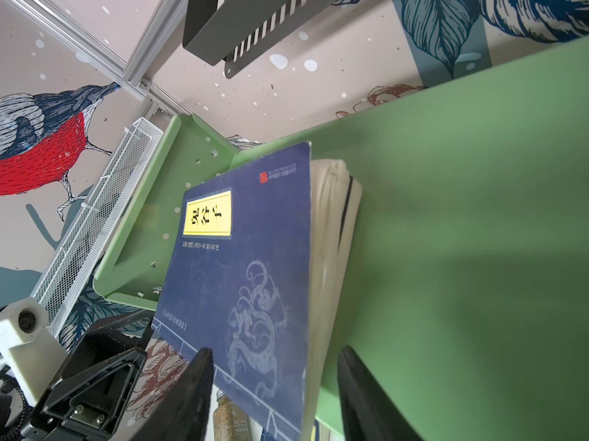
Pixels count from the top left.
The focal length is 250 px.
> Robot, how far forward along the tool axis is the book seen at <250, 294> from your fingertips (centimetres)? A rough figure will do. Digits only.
5
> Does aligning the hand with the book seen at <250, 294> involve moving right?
no
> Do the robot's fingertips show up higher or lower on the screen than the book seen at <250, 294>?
lower
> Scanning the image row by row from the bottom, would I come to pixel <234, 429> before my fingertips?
yes
